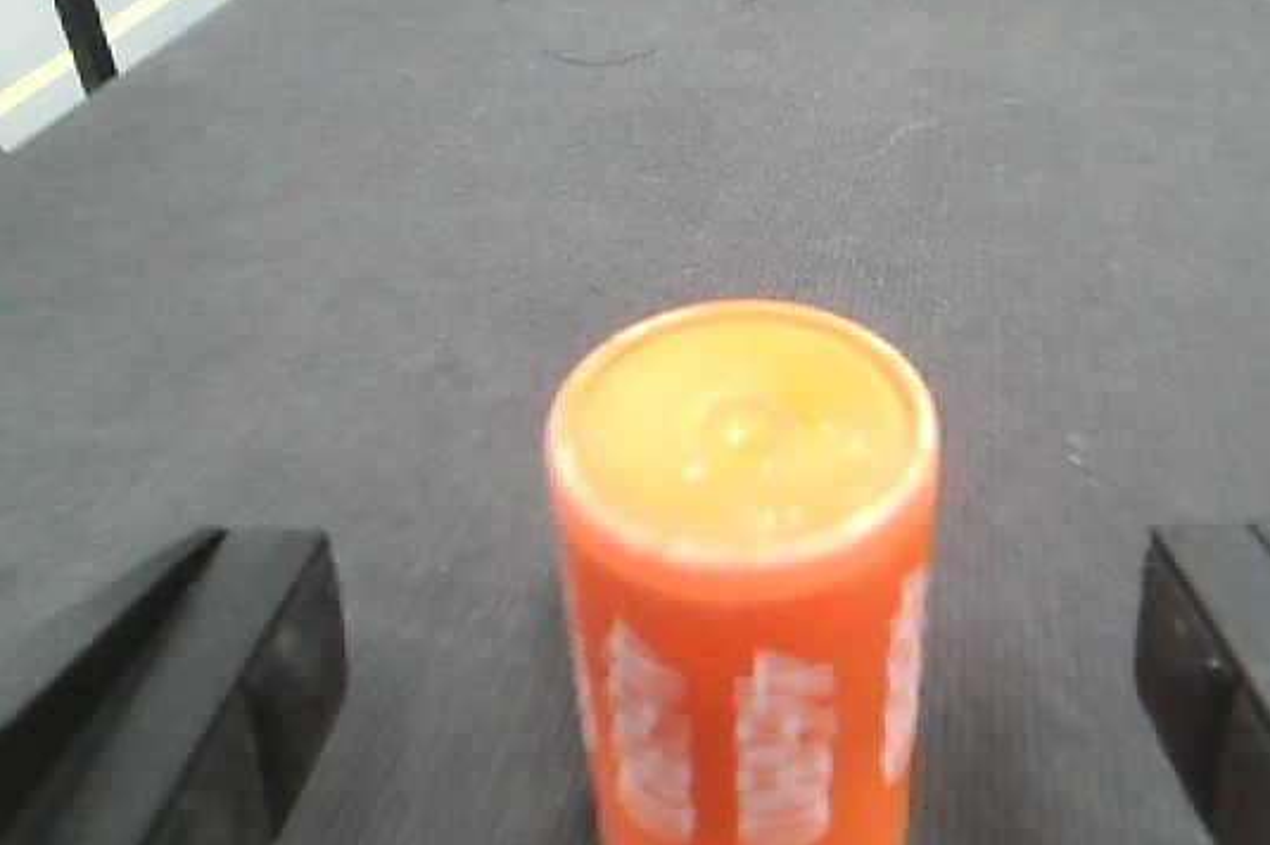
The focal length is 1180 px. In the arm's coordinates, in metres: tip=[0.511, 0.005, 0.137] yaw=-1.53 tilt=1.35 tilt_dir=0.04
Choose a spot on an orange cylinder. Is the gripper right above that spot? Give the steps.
Orange cylinder: at (744, 447)
Where the gripper would land: (737, 559)
Error right in the image ≈ 0.001 m
Error up in the image ≈ 0.015 m
Image right, in the arm's axes = (cos(yaw), sin(yaw)) = (cos(-1.53), sin(-1.53)) = (0.041, -0.999)
Image up, in the arm's axes = (-sin(yaw), cos(yaw)) = (0.999, 0.041)
Move = error right · image right + error up · image up = 0.001 · (0.041, -0.999) + 0.015 · (0.999, 0.041) = (0.015, 0.000) m
Goal = tip + move = (0.511, 0.005) + (0.015, 0.000) = (0.526, 0.005) m
Length of the move = √(0.015² + 0.000²) = 0.015 m
Lined up (within 0.02 m)? 0.015 < 0.02, so yes
